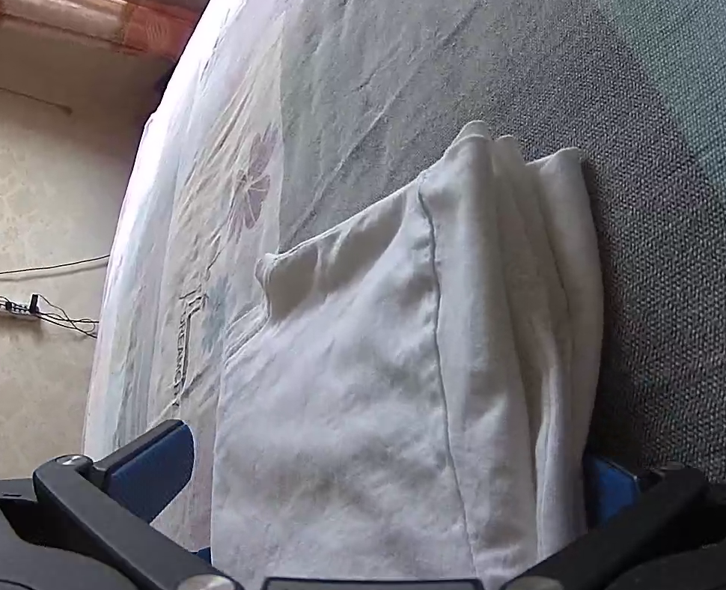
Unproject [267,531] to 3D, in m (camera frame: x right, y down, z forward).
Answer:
(-0.043, 0.106, 0.234)

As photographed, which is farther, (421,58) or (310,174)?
(310,174)

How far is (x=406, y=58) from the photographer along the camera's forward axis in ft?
0.853

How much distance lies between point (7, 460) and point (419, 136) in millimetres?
2006

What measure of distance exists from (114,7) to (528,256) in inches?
109.52

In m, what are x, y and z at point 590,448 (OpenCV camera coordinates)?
(0.058, 0.039, 0.131)

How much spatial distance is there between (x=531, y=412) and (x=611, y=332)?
30mm

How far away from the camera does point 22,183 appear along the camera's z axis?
7.153 ft

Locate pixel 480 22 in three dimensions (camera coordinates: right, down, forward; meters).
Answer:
(0.049, -0.115, 0.212)

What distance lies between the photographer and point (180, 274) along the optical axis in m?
0.600

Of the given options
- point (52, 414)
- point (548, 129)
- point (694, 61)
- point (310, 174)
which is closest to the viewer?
point (694, 61)

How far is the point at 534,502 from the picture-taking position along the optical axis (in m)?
0.121

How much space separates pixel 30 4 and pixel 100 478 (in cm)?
290.4

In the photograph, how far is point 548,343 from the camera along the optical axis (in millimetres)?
133

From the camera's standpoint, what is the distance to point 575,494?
11.2 cm

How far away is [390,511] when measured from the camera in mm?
163

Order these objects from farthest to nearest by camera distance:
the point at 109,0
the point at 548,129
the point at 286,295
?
the point at 109,0 > the point at 286,295 > the point at 548,129

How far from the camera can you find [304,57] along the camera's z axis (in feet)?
1.312

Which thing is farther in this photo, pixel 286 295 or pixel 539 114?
pixel 286 295

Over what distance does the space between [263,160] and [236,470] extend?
254 millimetres

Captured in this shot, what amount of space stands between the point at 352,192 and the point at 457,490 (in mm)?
174

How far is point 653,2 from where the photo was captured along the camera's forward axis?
0.443 feet

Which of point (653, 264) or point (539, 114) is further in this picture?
point (539, 114)
